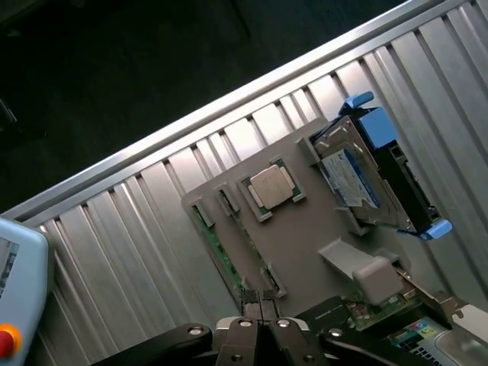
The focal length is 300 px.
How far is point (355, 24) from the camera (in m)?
1.250
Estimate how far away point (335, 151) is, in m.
0.283
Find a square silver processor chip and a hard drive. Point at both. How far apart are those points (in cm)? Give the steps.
Square silver processor chip: pixel (271, 186), depth ≈ 35.7 cm
Hard drive: pixel (364, 168), depth ≈ 24.3 cm
Gap across the image ≈ 6.6 cm
Depth gap = 35.7 - 24.3 = 11.4 cm
Straight-line distance = sqrt(gap across the image^2 + depth gap^2) = sqrt(6.6^2 + 11.4^2) = 13.2 cm
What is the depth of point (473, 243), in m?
0.372
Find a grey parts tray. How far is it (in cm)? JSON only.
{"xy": [264, 247], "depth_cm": 36.7}
